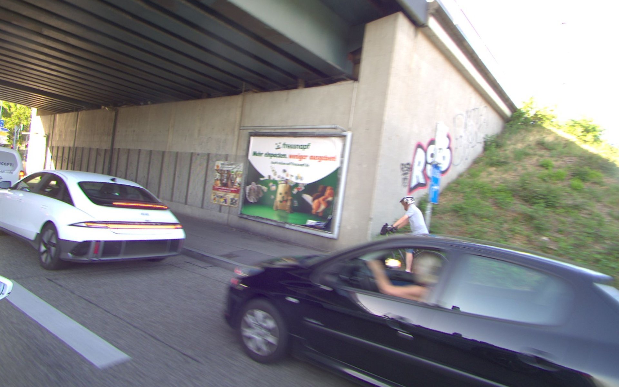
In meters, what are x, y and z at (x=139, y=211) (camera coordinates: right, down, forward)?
(-2.81, 0.15, 5.23)

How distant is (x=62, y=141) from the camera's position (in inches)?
833

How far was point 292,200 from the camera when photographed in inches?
366

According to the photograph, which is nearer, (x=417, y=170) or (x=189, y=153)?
(x=417, y=170)

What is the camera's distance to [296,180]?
9312mm

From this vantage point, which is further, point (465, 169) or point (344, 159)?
point (465, 169)

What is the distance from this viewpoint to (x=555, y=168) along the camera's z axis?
11.0 metres

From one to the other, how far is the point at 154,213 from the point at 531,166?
12.2 meters

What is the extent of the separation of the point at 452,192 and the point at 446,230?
8.25 feet

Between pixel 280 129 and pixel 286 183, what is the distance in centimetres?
152

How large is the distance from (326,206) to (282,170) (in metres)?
1.96

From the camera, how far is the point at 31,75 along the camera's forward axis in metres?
14.3

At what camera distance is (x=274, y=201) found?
973 cm

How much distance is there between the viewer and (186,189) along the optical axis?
1261cm

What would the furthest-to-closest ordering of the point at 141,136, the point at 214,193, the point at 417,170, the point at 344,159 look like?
the point at 141,136
the point at 214,193
the point at 417,170
the point at 344,159

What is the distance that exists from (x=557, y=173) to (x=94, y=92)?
19.9 meters

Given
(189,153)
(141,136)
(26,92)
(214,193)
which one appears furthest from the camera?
(26,92)

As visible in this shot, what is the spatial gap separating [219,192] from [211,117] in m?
2.84

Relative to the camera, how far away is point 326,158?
8.70 metres

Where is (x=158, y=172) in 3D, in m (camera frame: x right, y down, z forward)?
(-6.66, -1.25, 13.94)

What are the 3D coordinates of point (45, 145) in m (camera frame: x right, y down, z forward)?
(-18.91, -3.89, 22.65)

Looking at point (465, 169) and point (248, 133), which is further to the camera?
point (465, 169)

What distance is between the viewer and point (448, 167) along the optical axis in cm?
1103
